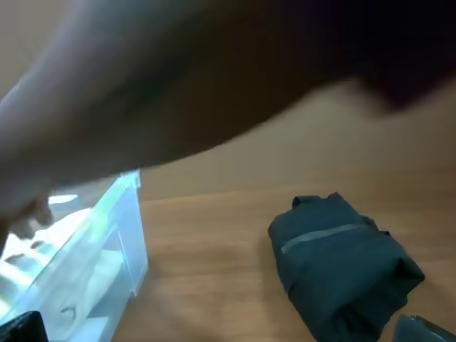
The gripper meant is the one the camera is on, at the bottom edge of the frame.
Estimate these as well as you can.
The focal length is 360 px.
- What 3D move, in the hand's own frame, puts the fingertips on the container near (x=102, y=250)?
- 0.117 m to the left, then 0.108 m down, then 0.207 m forward
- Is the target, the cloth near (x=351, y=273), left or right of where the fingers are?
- Right
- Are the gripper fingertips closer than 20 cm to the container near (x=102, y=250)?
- No
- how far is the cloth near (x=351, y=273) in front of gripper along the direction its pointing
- 0.169 m
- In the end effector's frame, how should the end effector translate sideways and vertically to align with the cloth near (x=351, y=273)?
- 0.098 m to the right, then 0.105 m down
